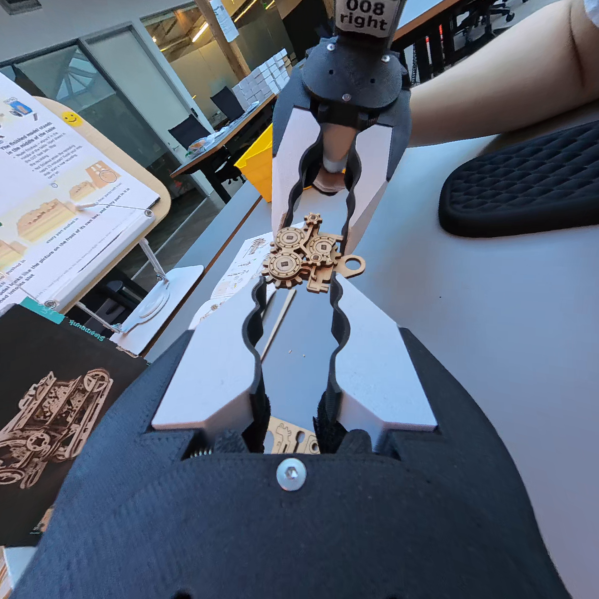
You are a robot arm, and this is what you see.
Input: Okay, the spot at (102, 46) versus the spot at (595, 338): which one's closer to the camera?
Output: the spot at (595, 338)
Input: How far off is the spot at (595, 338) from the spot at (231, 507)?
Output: 219 millimeters
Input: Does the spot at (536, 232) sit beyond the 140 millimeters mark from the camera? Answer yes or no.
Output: yes
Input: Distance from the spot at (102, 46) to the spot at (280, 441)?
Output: 5670 millimeters
